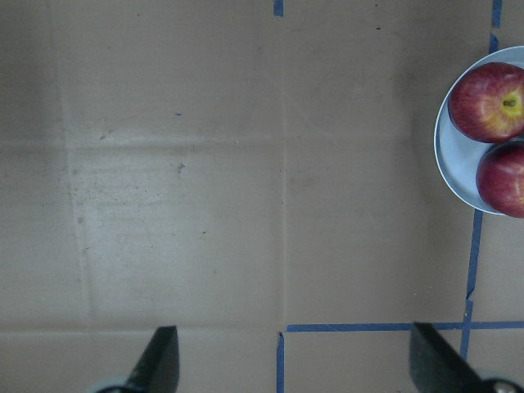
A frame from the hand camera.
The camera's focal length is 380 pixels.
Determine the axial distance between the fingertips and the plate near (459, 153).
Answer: about 28.3 cm
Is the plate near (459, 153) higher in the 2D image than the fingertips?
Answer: yes
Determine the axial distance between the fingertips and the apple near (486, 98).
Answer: about 21.6 cm
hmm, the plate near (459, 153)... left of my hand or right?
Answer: right
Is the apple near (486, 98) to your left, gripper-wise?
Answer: no
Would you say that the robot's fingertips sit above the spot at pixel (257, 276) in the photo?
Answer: no
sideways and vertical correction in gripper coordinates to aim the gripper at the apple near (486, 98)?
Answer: 19.8 cm right, 13.0 cm up
